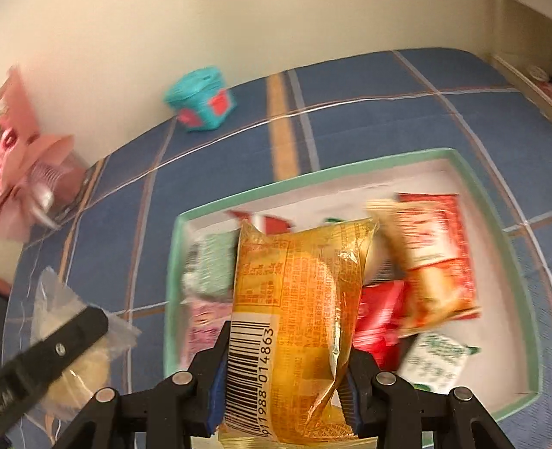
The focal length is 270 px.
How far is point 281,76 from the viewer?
0.421m

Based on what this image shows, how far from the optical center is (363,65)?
0.371 m

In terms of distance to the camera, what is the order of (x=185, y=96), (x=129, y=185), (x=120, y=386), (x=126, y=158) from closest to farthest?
(x=120, y=386) < (x=185, y=96) < (x=129, y=185) < (x=126, y=158)

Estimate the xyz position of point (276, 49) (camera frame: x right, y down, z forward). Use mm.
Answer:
(-1, -310, 396)

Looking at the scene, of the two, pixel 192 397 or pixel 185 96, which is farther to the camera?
pixel 185 96

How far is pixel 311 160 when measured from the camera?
0.943 feet

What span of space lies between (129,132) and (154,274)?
1.241 feet

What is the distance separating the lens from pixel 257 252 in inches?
3.75

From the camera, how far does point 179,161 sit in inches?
14.62

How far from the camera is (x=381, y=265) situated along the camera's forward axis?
180 mm

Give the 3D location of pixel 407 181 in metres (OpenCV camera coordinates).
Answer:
(0.127, -0.044, 0.234)

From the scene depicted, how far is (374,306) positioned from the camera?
148 millimetres

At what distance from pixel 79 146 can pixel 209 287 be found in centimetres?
54.2

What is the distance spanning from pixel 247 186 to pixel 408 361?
23.4 cm

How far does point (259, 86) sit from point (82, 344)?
44.8 cm

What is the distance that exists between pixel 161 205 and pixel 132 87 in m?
0.284

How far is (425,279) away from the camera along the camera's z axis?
14.0 cm

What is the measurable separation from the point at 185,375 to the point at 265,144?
0.292 metres

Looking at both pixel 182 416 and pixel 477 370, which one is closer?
pixel 182 416

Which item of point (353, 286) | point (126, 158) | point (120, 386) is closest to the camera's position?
point (353, 286)

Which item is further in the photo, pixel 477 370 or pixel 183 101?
pixel 183 101

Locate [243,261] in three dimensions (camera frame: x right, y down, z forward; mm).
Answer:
(-12, 14, 96)

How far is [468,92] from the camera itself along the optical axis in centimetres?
27.8
